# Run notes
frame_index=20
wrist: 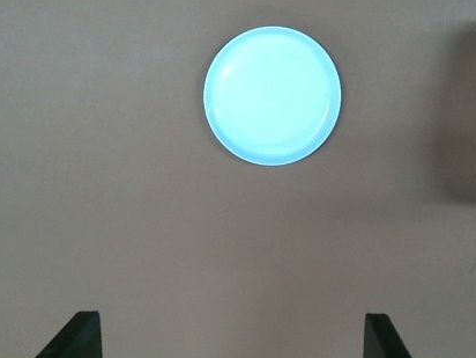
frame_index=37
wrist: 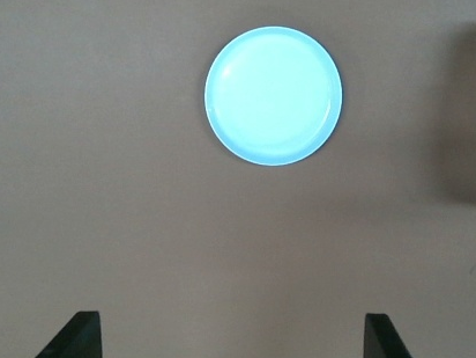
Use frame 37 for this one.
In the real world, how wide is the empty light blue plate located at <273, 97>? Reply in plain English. Just about 185mm.
